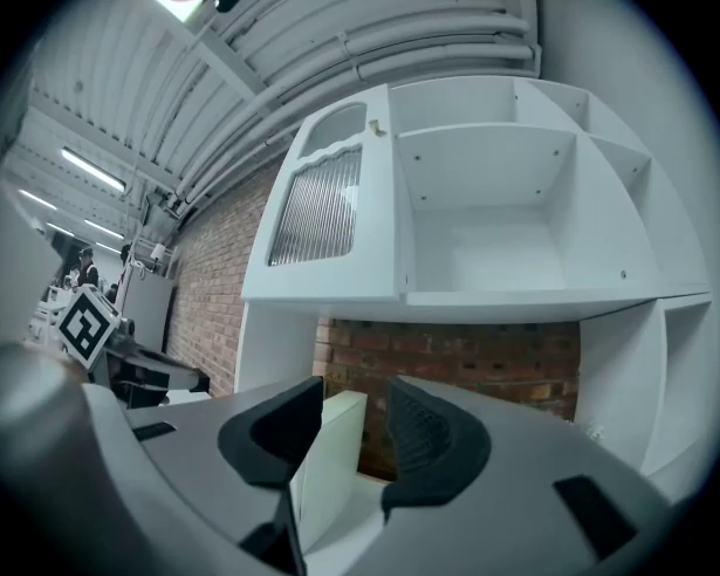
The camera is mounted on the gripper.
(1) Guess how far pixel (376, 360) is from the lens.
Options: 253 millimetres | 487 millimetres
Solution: 487 millimetres
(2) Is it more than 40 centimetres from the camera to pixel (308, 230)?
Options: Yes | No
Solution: No
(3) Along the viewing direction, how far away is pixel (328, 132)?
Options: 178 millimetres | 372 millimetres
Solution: 372 millimetres
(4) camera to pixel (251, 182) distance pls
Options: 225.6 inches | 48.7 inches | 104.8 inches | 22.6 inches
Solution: 48.7 inches
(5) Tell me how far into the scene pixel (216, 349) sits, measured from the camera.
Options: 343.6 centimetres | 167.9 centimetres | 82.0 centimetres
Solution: 82.0 centimetres
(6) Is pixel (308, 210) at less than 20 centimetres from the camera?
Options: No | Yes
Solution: No
